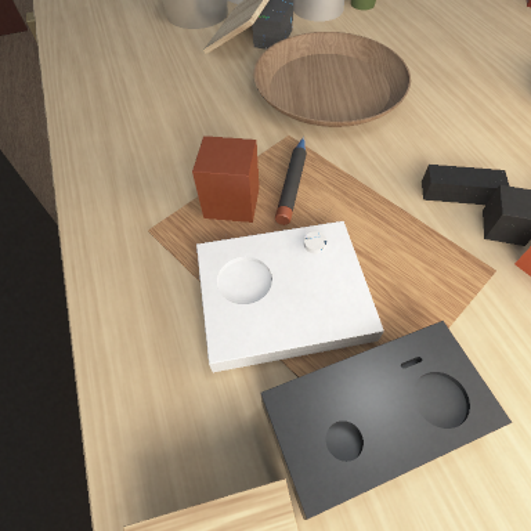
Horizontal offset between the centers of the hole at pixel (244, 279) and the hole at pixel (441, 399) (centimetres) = 18.7
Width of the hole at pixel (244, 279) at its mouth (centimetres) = 5.1
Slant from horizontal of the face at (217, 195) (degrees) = 90
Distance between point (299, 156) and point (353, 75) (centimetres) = 20.6
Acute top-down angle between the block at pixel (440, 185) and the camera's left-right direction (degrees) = 8
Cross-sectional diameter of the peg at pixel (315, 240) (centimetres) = 2.2
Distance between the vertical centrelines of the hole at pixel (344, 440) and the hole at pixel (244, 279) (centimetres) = 16.0
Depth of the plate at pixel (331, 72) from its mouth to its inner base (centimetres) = 2.1
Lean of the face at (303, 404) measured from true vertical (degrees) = 90
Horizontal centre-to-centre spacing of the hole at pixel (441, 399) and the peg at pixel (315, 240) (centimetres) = 17.3
